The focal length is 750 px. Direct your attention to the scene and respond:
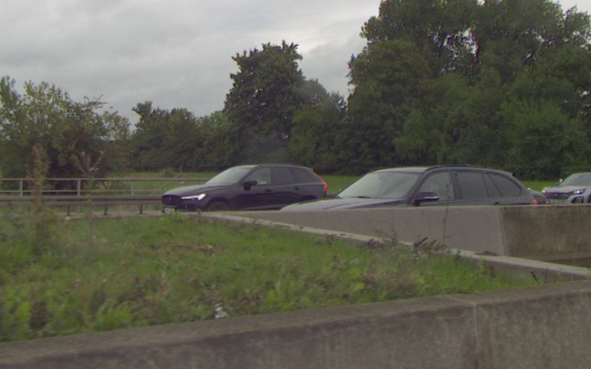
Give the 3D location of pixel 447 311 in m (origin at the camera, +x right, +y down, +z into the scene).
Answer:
(0.55, 0.45, 2.92)

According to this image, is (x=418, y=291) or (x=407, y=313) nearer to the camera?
(x=407, y=313)

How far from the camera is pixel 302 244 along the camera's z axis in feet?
16.8

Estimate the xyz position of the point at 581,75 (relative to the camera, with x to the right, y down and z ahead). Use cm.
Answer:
(2865, -1073, 8141)

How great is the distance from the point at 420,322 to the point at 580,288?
3.51 feet

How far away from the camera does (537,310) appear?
332 cm

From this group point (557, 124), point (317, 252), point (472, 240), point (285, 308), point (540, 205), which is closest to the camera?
point (285, 308)

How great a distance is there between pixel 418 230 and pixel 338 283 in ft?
18.0

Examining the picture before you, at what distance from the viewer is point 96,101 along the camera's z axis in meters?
51.4

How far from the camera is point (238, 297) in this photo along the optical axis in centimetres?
316

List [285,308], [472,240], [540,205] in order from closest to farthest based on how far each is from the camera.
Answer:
1. [285,308]
2. [472,240]
3. [540,205]

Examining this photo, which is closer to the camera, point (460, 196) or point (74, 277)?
point (74, 277)

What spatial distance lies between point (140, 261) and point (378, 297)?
139 centimetres

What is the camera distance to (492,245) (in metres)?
9.35

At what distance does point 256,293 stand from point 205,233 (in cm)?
232

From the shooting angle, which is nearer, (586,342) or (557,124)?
(586,342)

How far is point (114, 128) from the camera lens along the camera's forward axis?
51.2 m

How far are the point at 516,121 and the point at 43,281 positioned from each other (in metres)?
78.3

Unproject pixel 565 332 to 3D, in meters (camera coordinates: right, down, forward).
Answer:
(1.11, 0.59, 3.39)

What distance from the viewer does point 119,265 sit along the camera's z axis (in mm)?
3768

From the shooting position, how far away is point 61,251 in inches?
146

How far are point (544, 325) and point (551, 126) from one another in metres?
77.0

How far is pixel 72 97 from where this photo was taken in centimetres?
5093
